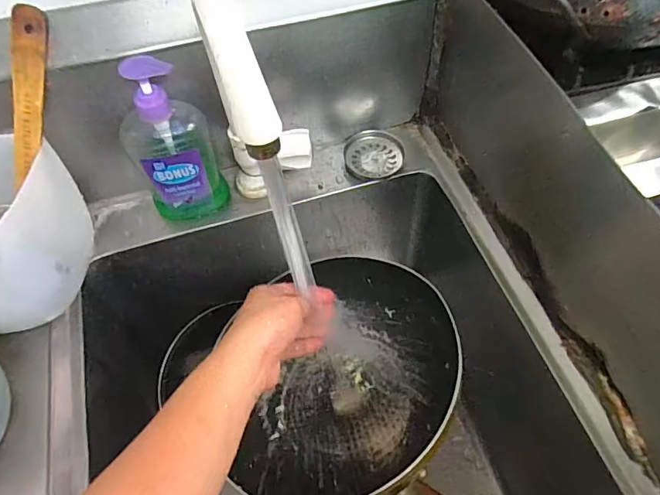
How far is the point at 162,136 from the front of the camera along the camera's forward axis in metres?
0.495

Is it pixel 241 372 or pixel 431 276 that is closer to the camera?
pixel 241 372

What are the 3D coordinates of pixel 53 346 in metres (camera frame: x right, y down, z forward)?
(-0.276, 0.099, 0.486)

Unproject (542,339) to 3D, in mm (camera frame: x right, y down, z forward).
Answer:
(214, 92, 467)

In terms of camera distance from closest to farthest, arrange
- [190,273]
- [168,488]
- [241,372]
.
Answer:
1. [168,488]
2. [241,372]
3. [190,273]

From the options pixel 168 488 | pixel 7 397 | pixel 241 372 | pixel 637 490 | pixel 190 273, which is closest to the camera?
pixel 168 488

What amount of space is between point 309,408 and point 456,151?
36.3 cm

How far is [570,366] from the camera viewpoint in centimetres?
44.5

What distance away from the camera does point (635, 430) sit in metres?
0.391

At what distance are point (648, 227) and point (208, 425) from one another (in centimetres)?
32.0

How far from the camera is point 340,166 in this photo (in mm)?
604

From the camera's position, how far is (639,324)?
13.60 inches

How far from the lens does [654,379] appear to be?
13.84 inches

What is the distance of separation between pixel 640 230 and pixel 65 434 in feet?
1.643

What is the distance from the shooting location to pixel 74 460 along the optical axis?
0.427 metres

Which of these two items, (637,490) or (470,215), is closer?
(637,490)

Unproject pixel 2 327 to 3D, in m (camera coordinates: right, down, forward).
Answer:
(-0.289, 0.071, 0.432)

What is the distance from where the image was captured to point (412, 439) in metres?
0.491

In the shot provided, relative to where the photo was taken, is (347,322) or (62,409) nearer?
(62,409)

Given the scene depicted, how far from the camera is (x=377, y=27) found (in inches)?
20.63

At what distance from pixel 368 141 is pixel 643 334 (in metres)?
0.386

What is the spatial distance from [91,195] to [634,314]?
585 millimetres

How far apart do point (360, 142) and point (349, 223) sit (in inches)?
4.32
